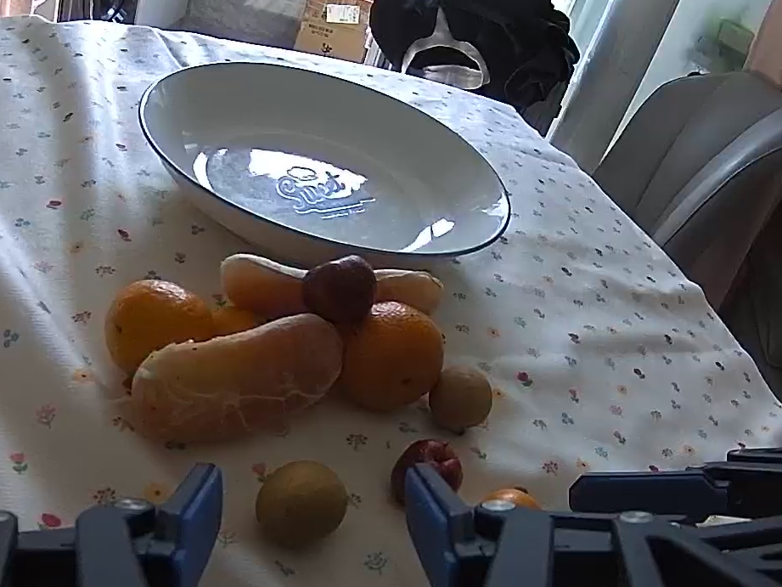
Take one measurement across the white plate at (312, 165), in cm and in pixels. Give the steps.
Real size: about 19.4 cm
Edge pixels: (142, 124), (507, 222)
Size in pixels = sqrt((507 - 142)^2 + (222 - 124)^2) = 378 px
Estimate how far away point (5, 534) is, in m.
0.085
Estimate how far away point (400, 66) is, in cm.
123.8
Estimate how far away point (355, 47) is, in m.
2.336
